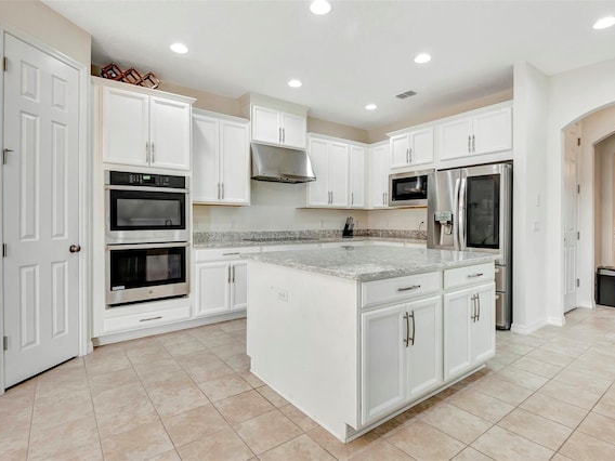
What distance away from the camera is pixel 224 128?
13.5 ft

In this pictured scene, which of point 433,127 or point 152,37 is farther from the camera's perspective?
point 433,127

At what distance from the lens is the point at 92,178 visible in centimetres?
308

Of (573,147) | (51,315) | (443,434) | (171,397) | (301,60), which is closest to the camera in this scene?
(443,434)

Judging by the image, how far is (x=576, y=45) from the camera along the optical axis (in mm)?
3022

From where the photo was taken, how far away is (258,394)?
7.50 ft

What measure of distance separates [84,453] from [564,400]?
2.75m

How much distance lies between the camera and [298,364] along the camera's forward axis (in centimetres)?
210

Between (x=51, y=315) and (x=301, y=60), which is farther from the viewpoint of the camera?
(x=301, y=60)

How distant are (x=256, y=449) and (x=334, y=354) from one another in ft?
1.96

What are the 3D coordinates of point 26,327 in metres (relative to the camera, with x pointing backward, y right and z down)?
(-2.53, -2.02, 0.70)

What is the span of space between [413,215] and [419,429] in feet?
12.7

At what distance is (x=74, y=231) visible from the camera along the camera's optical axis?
2912mm

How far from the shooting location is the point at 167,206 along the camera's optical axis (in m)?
3.49

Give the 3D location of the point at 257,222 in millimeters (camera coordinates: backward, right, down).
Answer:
(-4810, -697, -114)

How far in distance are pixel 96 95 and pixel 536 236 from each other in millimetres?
4562

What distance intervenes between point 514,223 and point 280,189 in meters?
3.02

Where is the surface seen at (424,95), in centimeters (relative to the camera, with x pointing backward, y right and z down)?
(-435, 152, -174)

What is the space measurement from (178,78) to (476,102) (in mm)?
3782

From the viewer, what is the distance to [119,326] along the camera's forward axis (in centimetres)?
326

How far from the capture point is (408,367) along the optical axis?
1.92m

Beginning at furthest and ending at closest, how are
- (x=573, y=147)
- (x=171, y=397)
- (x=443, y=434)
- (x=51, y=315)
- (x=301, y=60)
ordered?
(x=573, y=147) > (x=301, y=60) > (x=51, y=315) > (x=171, y=397) > (x=443, y=434)

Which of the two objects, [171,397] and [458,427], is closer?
[458,427]
